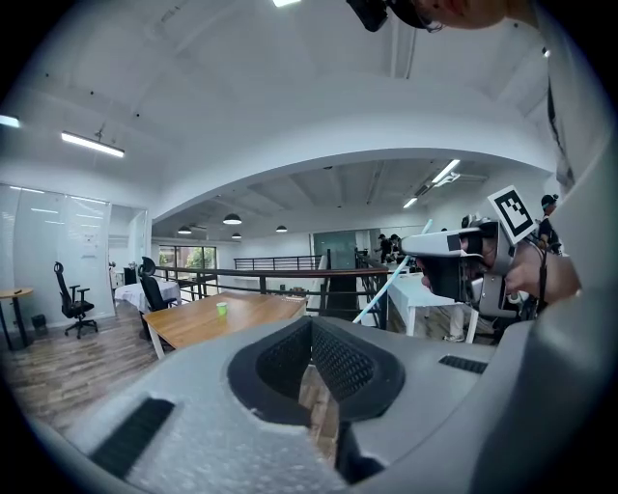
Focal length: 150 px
What's the range from the camera to pixel 175,229 (m)? Round it. Return JSON. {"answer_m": 4.9}
Please estimate how far pixel 195,216 lies from the cup @ 221,310. Measure in m. Round it. Return JSON. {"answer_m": 6.9}
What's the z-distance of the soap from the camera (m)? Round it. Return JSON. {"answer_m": null}
